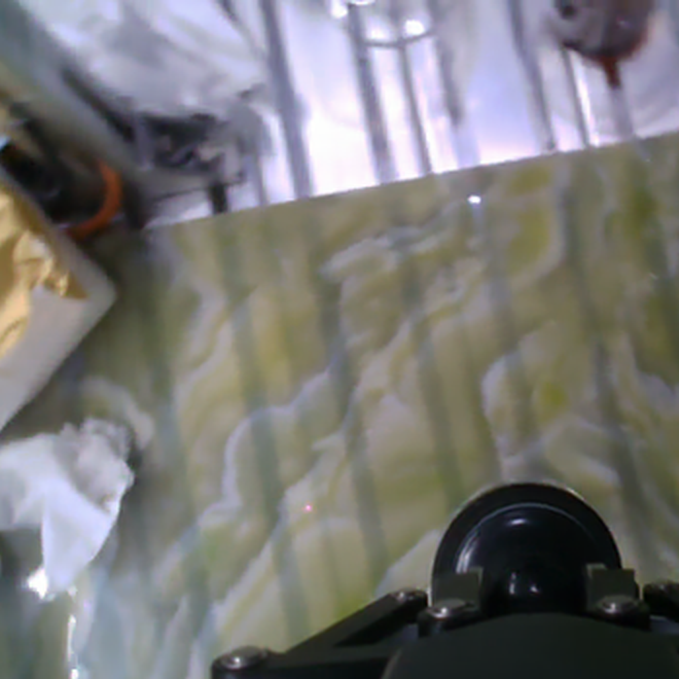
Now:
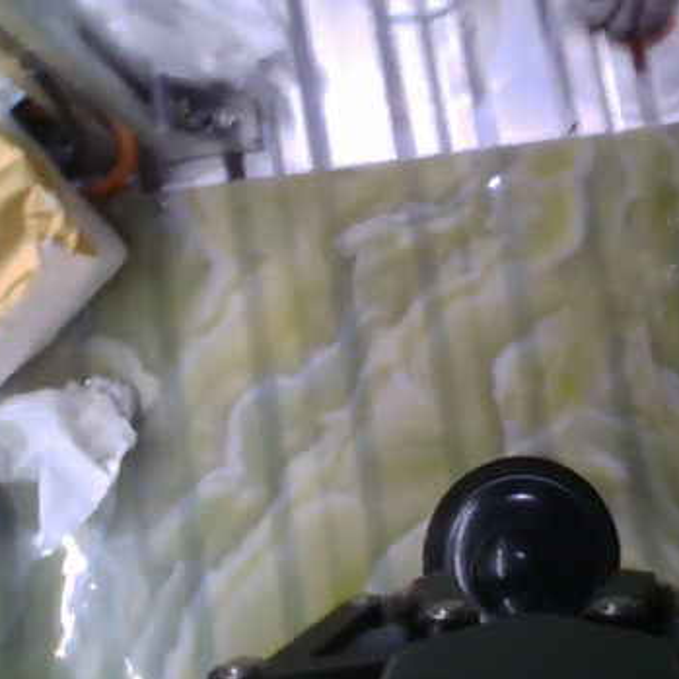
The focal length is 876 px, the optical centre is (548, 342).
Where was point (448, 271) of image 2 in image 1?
[433, 292]
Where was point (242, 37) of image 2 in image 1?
[223, 71]
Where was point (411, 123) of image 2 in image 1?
[391, 147]
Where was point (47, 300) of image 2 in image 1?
[40, 345]
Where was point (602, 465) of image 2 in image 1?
[593, 473]
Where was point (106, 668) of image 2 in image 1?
out of view
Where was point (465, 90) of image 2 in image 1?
[444, 112]
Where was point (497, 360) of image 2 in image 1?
[485, 377]
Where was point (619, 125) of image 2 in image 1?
[594, 140]
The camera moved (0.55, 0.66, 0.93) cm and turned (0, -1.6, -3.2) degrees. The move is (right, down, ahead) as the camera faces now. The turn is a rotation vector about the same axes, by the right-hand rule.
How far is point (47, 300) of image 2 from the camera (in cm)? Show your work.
Match in image 1: (40, 345)
Lens distortion: small
Without the rotation = (40, 345) rotated by (0, 1.6, 3.2) degrees = (73, 318)
Parallax in x = 73 - 47 = 26 px
Pixels from centre = 73 - 548 = -475 px
Depth = (focal length * move right - pixels from centre * move ahead) / parallax = (876 * 0.55 - (-475) * 0.93) / 26 = (481.8 - (-441.75)) / 26 = 923.55 / 26 = 35.5 cm
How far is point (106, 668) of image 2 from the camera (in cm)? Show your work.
Match in image 1: out of view, so can't triangulate
Estimated depth ≈ 37.9 cm
